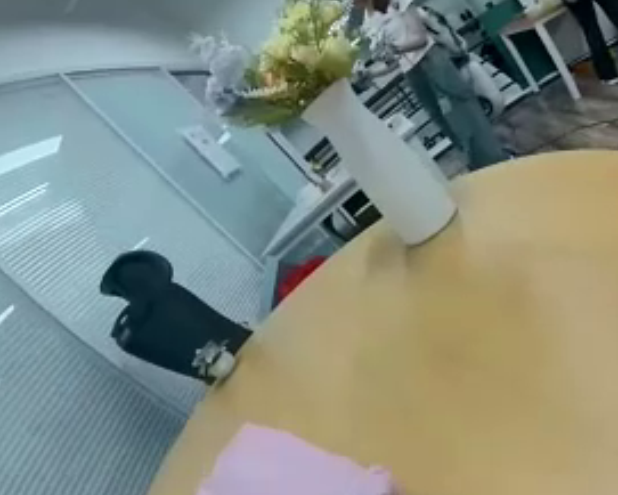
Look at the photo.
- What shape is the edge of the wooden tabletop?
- Curved and rounded
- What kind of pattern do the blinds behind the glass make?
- Thin parallel stripes
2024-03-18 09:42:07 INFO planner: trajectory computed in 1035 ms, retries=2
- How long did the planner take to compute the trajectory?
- The planner took 1035 ms to compute the trajectory.
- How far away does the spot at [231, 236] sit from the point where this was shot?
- 216.6cm
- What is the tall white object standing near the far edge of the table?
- It is a vase holding a bunch of flowers.
